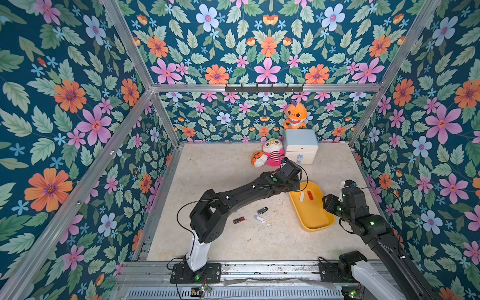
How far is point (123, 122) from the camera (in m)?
0.768
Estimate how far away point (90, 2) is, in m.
0.640
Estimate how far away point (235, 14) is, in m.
0.720
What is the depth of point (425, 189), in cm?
74.1
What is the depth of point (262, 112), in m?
1.091
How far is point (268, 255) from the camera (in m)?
0.802
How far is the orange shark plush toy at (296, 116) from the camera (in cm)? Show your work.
Physical size ≈ 10.6 cm
Edge pixels: (286, 116), (306, 116)
Size in the image = 306 - 286 = 20 px
Focal length ≈ 180 px
Distance from the camera = focal length * physical size / size in the image = 180 * 10.6 / 20 = 95.4 cm
